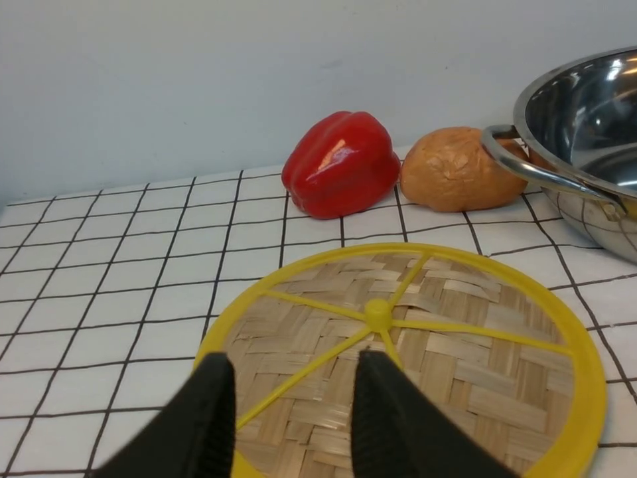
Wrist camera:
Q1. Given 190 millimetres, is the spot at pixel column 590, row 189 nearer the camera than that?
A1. No.

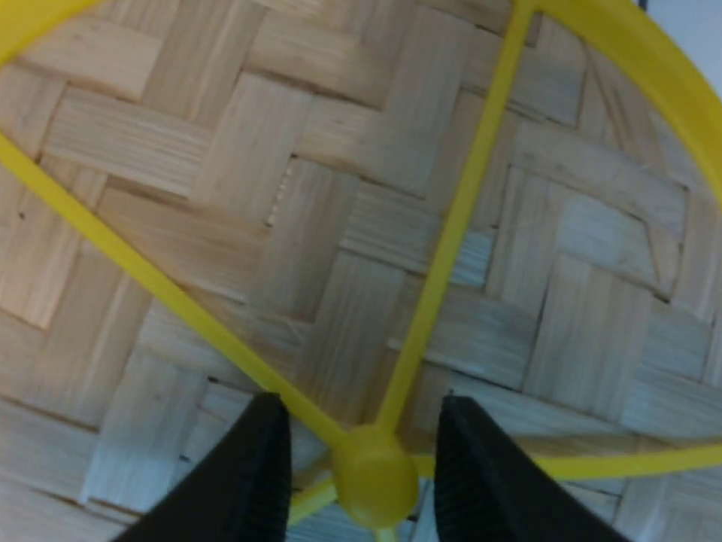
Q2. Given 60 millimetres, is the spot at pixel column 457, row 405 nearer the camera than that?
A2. No.

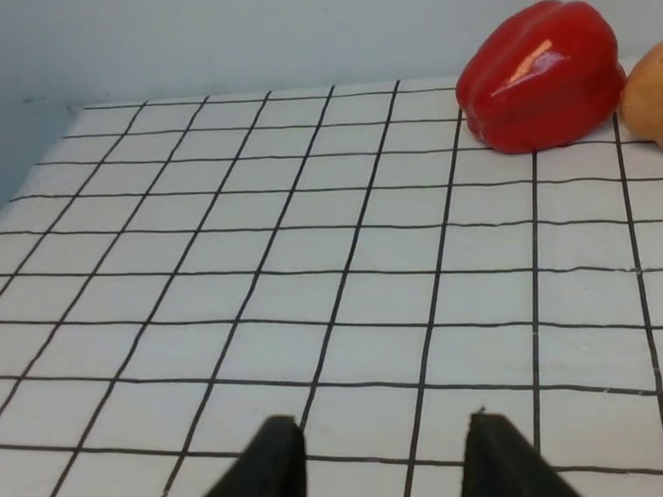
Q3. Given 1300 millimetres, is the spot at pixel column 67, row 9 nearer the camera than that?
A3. Yes.

